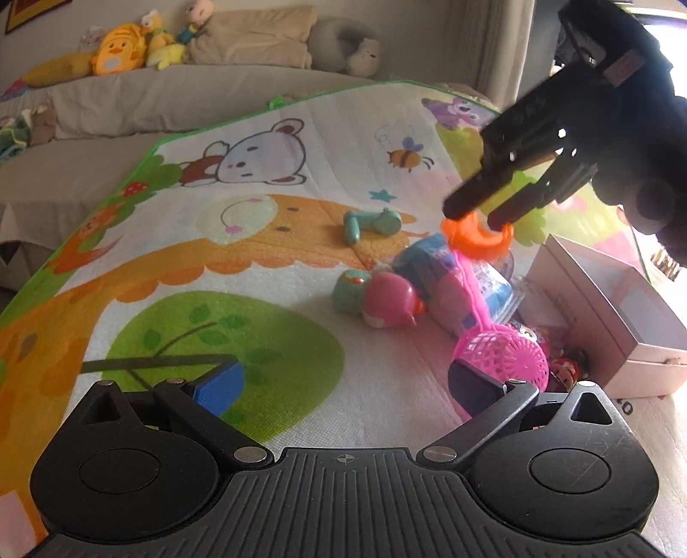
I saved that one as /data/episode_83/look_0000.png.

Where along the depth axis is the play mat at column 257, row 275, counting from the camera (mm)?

The camera is 265 mm from the play mat at column 257, row 275.

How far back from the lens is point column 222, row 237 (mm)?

Roughly 304 mm from the viewpoint.

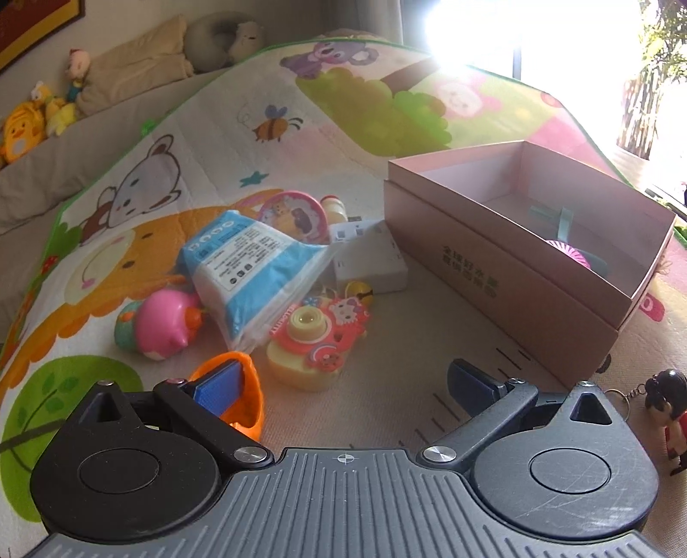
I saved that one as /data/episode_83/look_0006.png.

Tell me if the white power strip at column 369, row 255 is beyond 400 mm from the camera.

no

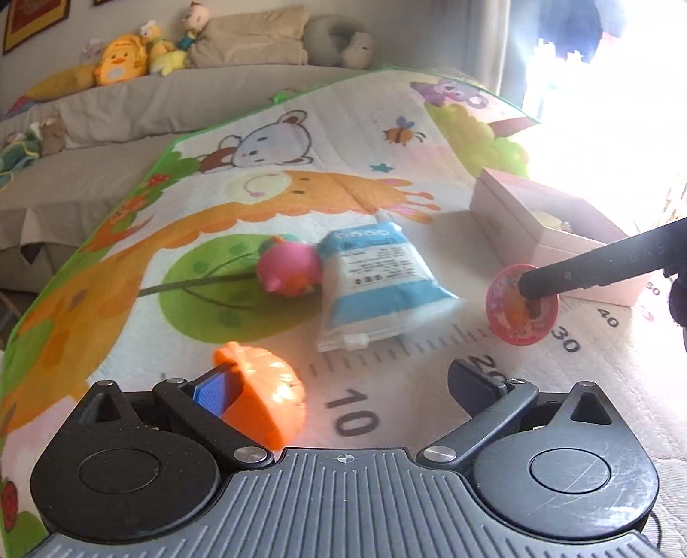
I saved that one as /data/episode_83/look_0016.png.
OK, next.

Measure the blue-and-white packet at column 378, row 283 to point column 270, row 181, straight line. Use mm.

Looks like 303 mm.

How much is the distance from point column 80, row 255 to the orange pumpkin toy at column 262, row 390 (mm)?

About 492 mm, straight-line.

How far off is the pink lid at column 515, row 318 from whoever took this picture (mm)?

About 201 mm from the camera.

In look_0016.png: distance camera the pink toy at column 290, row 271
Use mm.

Approximately 216 mm.

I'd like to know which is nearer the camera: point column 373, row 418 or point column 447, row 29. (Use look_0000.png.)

Point column 373, row 418, I think.

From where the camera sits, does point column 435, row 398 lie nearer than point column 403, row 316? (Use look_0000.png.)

yes

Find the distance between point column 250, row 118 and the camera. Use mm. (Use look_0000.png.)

About 627 mm.

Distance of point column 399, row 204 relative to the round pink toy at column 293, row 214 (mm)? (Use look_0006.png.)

Roughly 79 mm.

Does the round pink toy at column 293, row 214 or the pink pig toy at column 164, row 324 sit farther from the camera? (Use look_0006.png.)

The round pink toy.

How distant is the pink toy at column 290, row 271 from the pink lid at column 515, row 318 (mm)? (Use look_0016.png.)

About 160 mm apart.

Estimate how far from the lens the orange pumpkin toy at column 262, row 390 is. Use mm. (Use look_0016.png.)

I'd estimate 117 mm.

